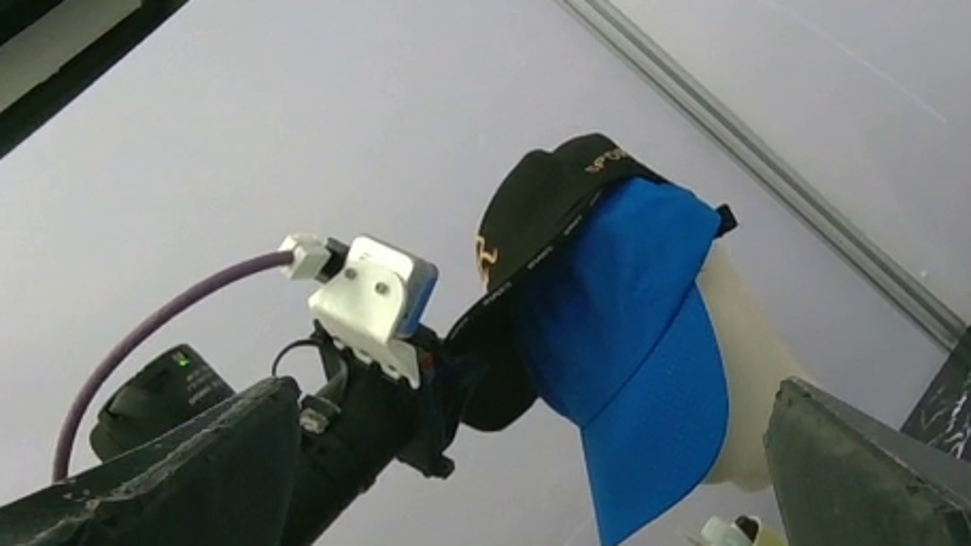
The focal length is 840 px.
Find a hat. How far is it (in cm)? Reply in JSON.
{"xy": [619, 349], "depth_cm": 52.2}
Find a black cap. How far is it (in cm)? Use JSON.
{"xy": [553, 190], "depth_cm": 56.3}
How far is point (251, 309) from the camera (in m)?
0.877
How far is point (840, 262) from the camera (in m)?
1.005
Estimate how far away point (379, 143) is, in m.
0.942
